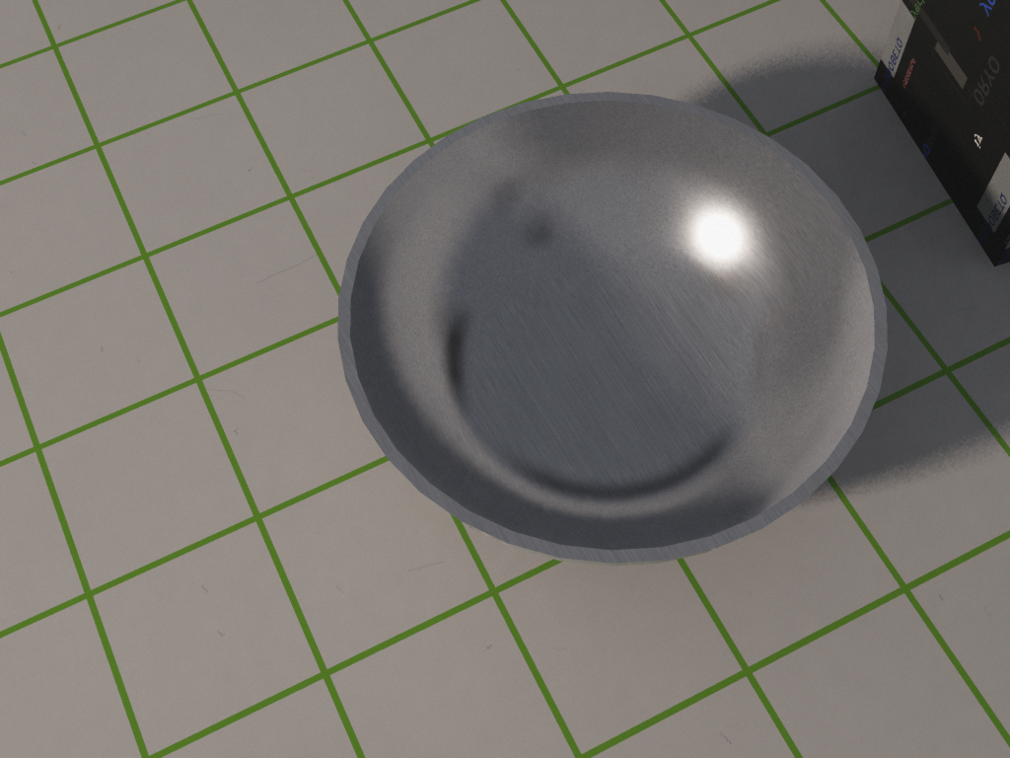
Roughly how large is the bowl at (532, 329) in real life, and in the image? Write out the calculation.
Actual size: about 13.0 cm
Endpoints: (338, 329), (886, 329)
Size in pixels = 886 - 338 = 548 px
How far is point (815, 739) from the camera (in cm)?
29.0
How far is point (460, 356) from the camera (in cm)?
33.3
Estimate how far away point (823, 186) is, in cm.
31.2
